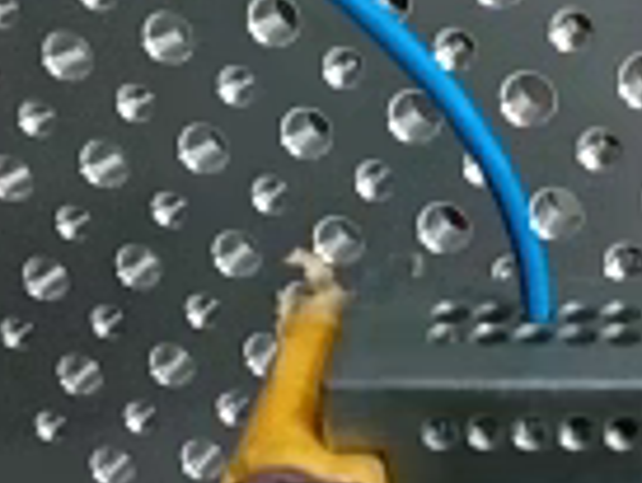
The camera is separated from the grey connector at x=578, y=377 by 11 cm.
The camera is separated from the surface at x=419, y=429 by 11 cm.
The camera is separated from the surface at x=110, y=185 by 26 cm.
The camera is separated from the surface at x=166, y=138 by 25 cm.
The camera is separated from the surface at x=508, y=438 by 11 cm.
